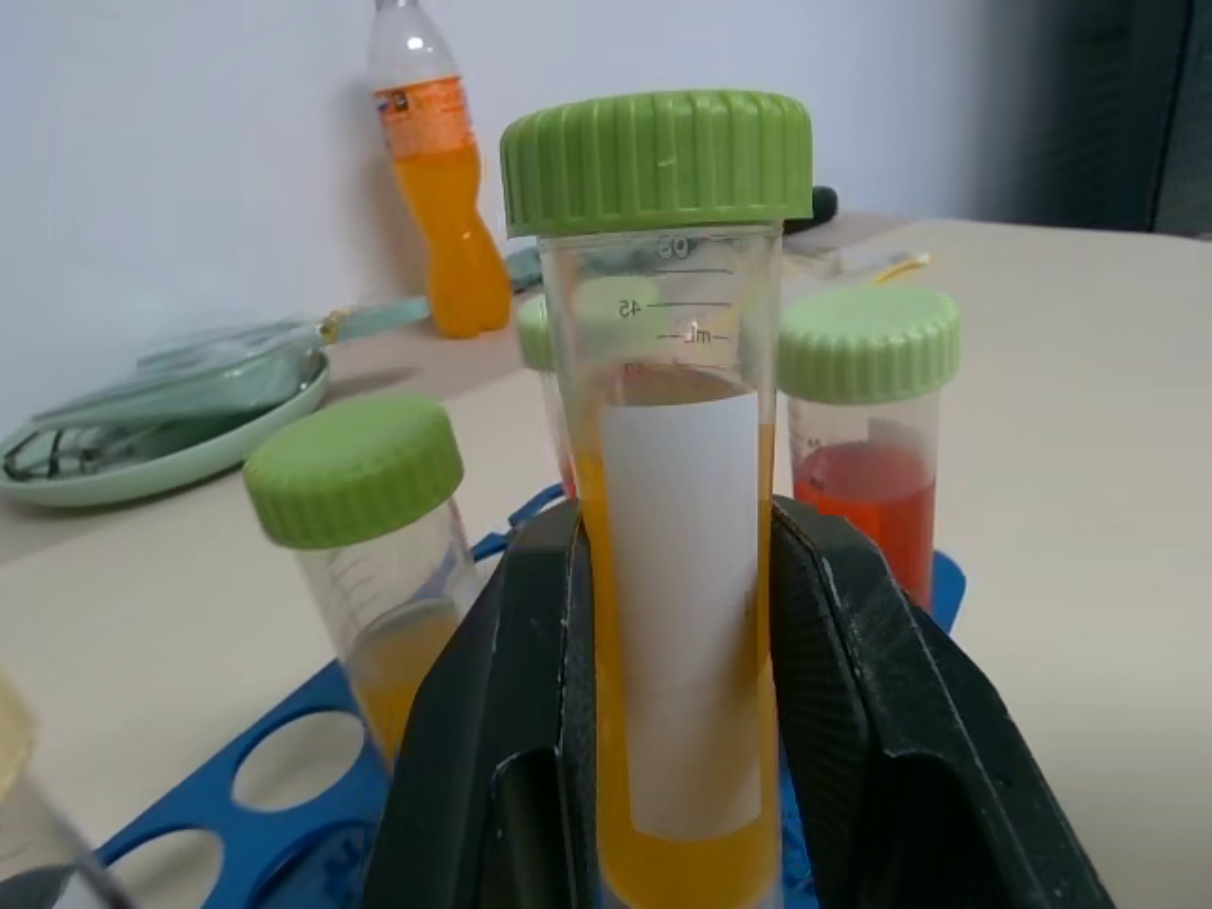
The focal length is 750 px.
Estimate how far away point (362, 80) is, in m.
0.555
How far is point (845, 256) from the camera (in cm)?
60.1
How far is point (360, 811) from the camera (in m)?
0.148
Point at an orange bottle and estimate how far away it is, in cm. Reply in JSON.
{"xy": [413, 74], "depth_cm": 49.8}
